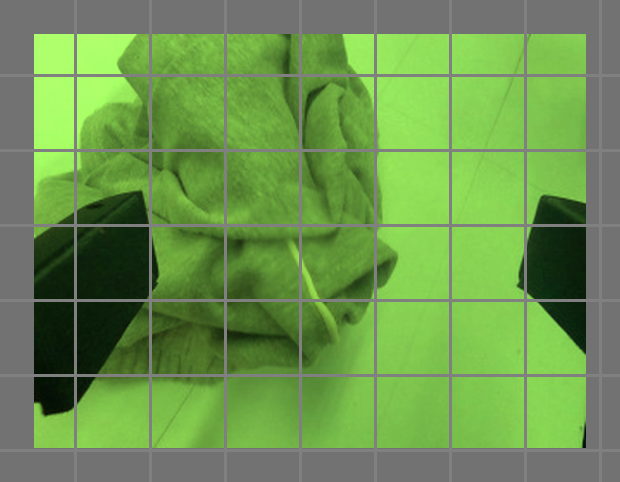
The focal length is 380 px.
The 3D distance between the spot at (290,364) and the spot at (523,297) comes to 7 in.
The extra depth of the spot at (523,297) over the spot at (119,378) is 2 in.
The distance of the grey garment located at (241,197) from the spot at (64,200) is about 4 in.
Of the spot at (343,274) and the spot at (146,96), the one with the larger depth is the spot at (146,96).
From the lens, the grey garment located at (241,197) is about 5 in away.
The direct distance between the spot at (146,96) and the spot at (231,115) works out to 2 in.
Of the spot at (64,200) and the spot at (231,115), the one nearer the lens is the spot at (231,115).
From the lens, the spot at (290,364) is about 6 in away.
